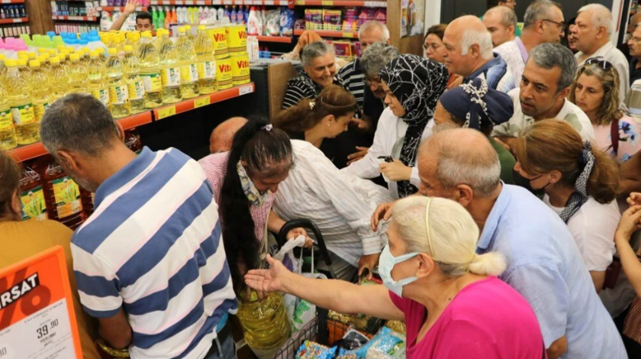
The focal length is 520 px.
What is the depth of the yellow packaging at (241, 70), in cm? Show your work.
Edge pixels: (238, 55), (242, 84)
True size ≈ 20.4 cm
Size in pixels = sqrt((242 - 238)^2 + (84 - 55)^2) = 29 px
Distance = focal length * true size / size in pixels = 520 * 20.4 / 29 = 365.8 cm
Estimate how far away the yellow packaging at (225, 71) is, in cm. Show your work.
Edge pixels: (222, 58), (225, 89)
True size ≈ 20.5 cm
Size in pixels = sqrt((225 - 222)^2 + (89 - 58)^2) = 31 px
Distance = focal length * true size / size in pixels = 520 * 20.5 / 31 = 343.9 cm
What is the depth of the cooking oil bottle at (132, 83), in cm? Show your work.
Edge pixels: (127, 44), (139, 112)
True size ≈ 37.8 cm
Size in pixels = sqrt((139 - 127)^2 + (112 - 44)^2) = 69 px
Distance = focal length * true size / size in pixels = 520 * 37.8 / 69 = 284.9 cm
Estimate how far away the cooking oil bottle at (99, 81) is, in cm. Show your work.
Edge pixels: (96, 50), (106, 106)
True size ≈ 29.6 cm
Size in pixels = sqrt((106 - 96)^2 + (106 - 50)^2) = 57 px
Distance = focal length * true size / size in pixels = 520 * 29.6 / 57 = 270.0 cm
